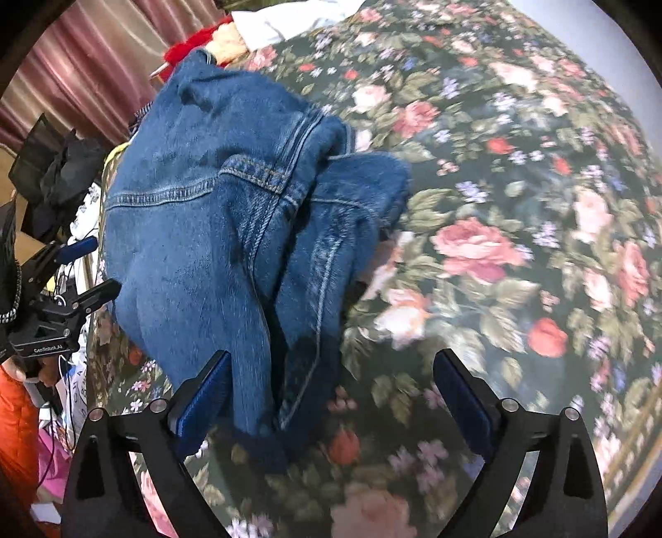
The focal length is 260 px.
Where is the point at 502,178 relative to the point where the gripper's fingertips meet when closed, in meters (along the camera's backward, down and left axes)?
(-0.011, -0.107, -0.118)

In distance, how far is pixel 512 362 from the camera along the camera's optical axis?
10.4 centimetres

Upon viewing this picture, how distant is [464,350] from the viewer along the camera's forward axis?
116mm

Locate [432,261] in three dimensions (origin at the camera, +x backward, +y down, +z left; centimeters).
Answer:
(-14.4, -1.0, -5.9)

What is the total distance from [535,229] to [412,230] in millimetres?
87

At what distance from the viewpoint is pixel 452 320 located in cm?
12.5

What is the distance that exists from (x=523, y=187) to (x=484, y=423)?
153 mm

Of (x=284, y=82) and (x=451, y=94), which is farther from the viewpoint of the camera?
(x=284, y=82)

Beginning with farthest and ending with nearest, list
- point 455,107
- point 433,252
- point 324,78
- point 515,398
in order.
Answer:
point 324,78 → point 455,107 → point 433,252 → point 515,398

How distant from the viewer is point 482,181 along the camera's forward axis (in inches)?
5.91

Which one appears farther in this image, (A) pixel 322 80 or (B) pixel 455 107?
(A) pixel 322 80

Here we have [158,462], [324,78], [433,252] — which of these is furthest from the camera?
[324,78]

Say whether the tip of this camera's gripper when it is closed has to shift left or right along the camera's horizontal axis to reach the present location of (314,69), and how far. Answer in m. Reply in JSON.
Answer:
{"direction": "left", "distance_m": 0.025}

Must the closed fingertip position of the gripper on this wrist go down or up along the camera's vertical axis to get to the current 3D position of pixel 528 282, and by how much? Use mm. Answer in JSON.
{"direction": "up", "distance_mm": 34}

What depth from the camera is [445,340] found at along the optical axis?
0.12 metres

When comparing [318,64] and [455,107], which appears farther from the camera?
[318,64]

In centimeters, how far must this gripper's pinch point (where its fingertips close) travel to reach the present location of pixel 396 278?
5.4

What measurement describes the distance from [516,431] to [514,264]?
111 mm

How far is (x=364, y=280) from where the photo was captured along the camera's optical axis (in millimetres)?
153

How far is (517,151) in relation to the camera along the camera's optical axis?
0.14m

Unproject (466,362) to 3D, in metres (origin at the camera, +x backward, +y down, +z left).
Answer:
(-0.113, 0.043, -0.068)

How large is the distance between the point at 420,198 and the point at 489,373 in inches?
4.78

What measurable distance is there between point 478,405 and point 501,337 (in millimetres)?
66

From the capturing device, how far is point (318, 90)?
0.770 feet

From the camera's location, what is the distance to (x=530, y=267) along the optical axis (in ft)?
0.40

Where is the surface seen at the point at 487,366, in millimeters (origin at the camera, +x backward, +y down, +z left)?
(-106, 45, -78)

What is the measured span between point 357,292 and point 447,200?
0.09 m
